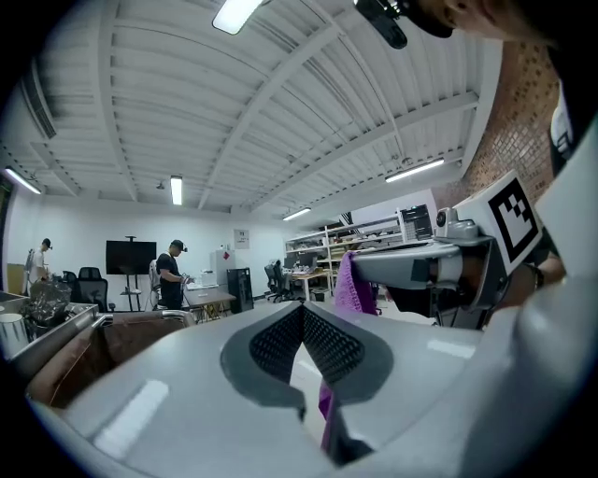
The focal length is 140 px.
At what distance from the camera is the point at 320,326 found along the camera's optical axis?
8.1 centimetres

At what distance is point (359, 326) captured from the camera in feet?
0.218

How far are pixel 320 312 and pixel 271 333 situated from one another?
35mm

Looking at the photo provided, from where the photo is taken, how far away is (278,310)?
89 millimetres

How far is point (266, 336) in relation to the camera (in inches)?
2.65

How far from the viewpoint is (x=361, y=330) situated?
0.204 feet

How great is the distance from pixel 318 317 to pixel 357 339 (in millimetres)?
34

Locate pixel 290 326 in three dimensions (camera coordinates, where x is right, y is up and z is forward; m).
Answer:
(-0.008, -0.066, 0.087)

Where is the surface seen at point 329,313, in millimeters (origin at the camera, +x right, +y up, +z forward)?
(18, -54, 84)

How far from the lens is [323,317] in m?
0.080

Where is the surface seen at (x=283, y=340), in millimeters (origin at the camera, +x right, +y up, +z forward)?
(-12, -72, 79)

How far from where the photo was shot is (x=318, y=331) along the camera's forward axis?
8.3cm

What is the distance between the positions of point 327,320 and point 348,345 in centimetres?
1.9

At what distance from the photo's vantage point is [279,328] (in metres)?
0.077

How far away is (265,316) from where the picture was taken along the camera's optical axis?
3.14 inches
